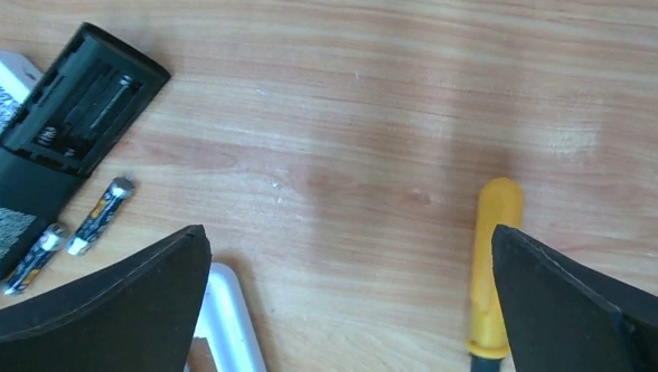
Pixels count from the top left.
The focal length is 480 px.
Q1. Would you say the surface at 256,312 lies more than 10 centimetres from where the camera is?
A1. Yes.

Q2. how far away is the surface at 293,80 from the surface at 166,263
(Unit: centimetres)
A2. Best guess: 11 centimetres.

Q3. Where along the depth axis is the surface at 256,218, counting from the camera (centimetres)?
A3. Around 22 centimetres.

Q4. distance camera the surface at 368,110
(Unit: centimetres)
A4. 20 centimetres or so.

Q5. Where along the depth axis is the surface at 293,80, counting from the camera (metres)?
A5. It's 0.20 metres away.

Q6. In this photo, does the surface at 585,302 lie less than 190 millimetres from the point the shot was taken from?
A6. Yes.

